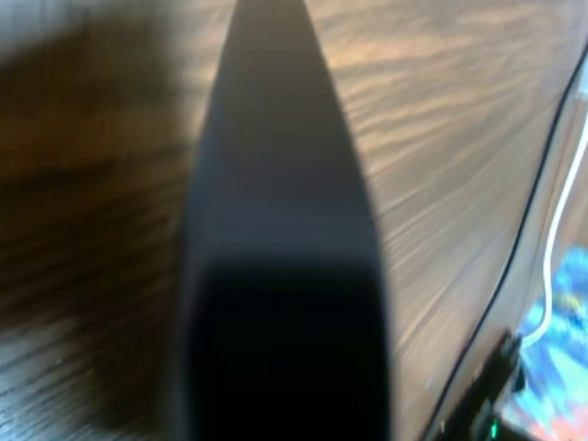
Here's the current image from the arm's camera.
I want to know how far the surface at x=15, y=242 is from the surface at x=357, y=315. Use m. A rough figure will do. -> Around 0.07 m.
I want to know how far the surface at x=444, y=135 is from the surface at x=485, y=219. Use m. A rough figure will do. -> Around 0.13 m.
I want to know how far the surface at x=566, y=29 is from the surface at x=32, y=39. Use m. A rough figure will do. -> Around 0.36 m.
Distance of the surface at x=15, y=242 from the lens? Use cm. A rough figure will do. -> Around 8 cm.
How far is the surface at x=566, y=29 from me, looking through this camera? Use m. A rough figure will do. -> Around 0.33 m.
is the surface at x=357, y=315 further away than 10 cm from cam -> Nope.
